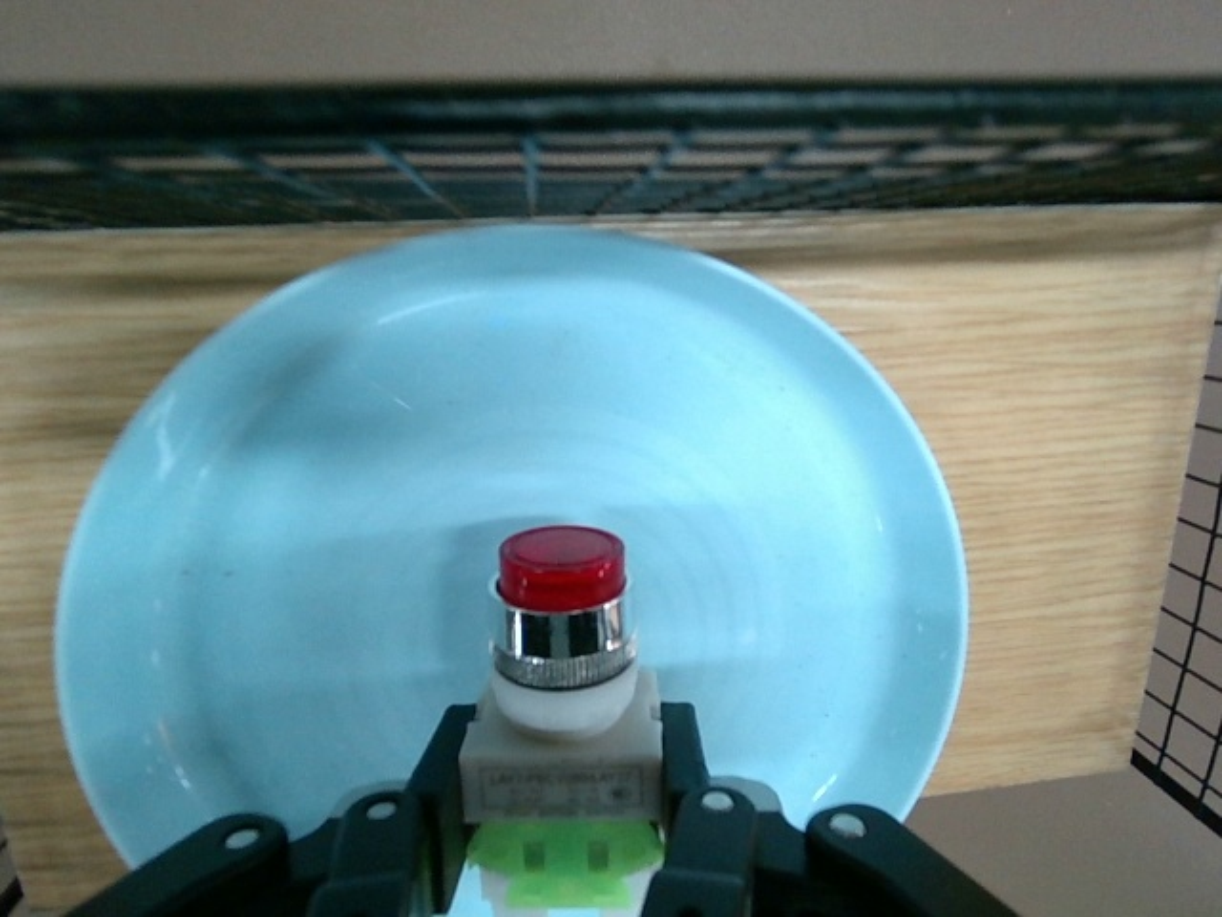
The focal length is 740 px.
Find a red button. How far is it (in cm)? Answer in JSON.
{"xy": [558, 568], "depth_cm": 12.5}
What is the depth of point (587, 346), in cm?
15.7
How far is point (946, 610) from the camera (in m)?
0.176
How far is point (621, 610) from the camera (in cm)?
13.2
